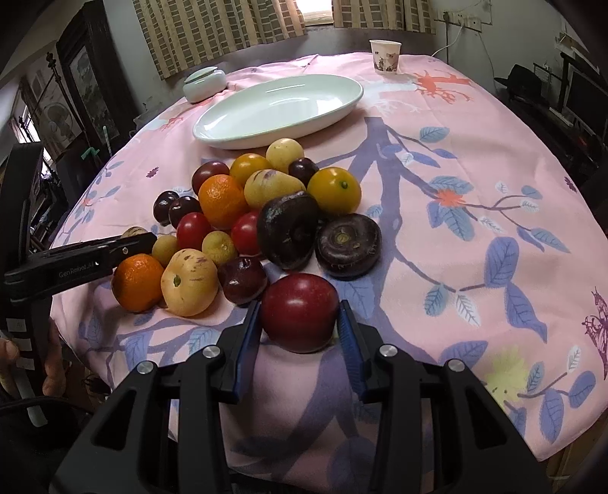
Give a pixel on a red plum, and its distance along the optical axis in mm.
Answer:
(300,311), 100 mm

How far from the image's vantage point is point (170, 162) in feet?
1.01

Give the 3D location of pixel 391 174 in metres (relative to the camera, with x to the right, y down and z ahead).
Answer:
(0.081, -0.066, 0.192)

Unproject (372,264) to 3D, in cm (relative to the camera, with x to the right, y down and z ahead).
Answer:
(4.3, 1.0, 13.5)

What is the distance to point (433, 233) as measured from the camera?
5.68 inches

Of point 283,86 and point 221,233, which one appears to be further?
point 283,86

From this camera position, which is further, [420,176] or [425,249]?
[420,176]

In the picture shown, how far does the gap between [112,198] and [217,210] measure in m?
0.30

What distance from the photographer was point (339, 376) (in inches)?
3.50

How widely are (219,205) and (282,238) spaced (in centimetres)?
6.3

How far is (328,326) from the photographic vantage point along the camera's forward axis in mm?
101

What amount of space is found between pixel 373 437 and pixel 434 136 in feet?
0.91

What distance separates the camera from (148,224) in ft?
0.73

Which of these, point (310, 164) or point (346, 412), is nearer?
point (346, 412)

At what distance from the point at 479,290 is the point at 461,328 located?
0.092 ft

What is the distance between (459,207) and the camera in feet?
0.50

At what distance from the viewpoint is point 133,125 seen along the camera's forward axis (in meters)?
1.21

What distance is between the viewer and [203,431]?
40mm
